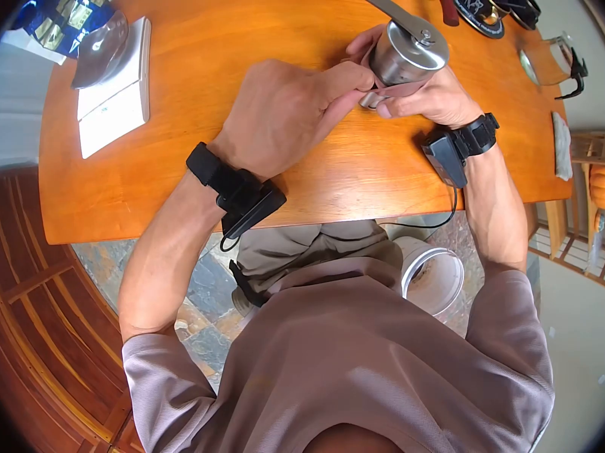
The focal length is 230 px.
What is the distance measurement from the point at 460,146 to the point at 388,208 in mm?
113

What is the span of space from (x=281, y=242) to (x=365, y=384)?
0.270 meters

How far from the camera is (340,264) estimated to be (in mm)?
397

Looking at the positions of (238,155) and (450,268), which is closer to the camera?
(238,155)

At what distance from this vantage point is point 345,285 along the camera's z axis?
0.364 m

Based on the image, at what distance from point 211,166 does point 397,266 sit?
39.1 cm

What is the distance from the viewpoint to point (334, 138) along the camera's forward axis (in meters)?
0.237

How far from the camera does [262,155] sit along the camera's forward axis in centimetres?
15.6

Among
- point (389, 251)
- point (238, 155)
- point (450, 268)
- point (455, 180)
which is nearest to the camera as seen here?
point (238, 155)

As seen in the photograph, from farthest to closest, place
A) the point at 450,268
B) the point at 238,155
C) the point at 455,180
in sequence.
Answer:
the point at 450,268, the point at 455,180, the point at 238,155

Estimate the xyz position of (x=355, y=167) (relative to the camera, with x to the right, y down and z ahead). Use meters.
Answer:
(0.057, -0.064, 0.244)

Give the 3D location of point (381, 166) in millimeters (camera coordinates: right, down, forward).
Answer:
(89, -68, 246)

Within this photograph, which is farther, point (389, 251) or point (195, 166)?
point (389, 251)

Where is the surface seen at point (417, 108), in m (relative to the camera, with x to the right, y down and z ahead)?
(0.099, -0.102, 0.164)

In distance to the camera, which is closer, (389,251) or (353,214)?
(353,214)

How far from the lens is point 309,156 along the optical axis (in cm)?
24.3

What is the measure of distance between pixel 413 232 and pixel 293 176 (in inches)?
38.65

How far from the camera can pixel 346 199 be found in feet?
0.826

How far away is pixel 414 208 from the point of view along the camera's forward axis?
0.256 m

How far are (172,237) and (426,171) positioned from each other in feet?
0.929

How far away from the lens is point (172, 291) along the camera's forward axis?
7.77 inches

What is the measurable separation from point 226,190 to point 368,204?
157mm

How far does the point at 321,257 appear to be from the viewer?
1.450ft
